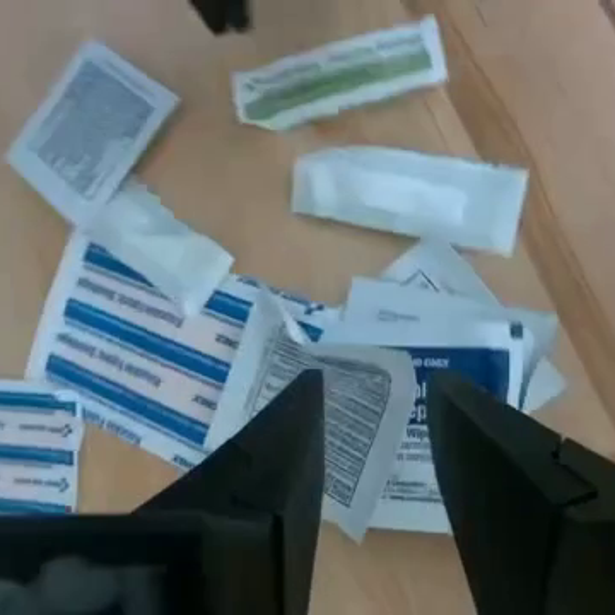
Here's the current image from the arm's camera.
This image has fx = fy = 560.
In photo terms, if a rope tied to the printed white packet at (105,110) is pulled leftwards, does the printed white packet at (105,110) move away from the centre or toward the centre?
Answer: away from the centre
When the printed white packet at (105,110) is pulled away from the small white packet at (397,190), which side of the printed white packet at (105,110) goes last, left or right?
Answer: right
